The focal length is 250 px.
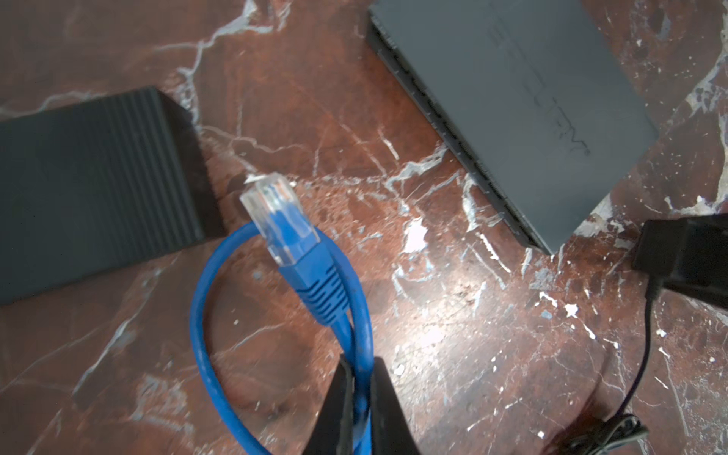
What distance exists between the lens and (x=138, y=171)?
10.9 centimetres

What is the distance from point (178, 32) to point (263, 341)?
0.16 meters

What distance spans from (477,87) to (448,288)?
11.0 cm

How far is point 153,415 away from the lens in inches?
5.43

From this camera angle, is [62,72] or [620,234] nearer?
[62,72]

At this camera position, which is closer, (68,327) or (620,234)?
(68,327)

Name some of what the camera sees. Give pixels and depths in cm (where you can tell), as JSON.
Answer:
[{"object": "switch", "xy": [512, 86], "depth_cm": 13.9}, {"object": "blue cable", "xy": [196, 316]}, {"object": "ribbed black block", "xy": [98, 189], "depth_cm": 10.7}]

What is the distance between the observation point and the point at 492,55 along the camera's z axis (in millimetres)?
137

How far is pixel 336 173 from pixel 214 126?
0.229 feet

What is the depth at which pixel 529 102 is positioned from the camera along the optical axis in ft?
0.46

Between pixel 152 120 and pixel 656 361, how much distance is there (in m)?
0.35

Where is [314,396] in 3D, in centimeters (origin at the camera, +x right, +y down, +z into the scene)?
(-2.9, 9.4, 15.1)

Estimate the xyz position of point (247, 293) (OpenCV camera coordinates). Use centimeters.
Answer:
(-6.4, 3.5, 14.4)

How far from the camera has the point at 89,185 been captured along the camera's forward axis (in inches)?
4.21

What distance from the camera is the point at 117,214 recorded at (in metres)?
0.11

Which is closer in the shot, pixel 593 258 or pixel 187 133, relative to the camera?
pixel 187 133

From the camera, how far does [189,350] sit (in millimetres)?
140

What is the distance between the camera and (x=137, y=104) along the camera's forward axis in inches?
4.26
